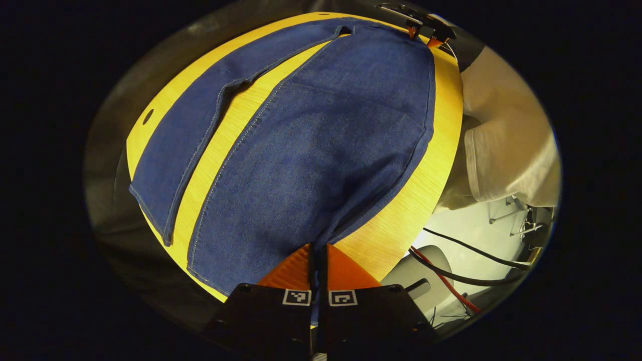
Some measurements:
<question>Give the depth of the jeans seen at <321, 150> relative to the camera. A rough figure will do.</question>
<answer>15 cm</answer>
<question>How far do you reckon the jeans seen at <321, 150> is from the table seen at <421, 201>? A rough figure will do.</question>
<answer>12 cm</answer>
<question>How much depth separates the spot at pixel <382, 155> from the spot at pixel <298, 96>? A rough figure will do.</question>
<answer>2 cm</answer>
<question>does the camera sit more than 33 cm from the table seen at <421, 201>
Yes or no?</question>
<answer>no</answer>
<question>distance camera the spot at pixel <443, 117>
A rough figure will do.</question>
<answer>15 cm</answer>
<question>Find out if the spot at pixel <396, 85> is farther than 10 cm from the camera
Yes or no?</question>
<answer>yes</answer>
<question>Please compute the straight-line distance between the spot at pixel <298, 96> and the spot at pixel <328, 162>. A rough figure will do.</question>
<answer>10 cm</answer>
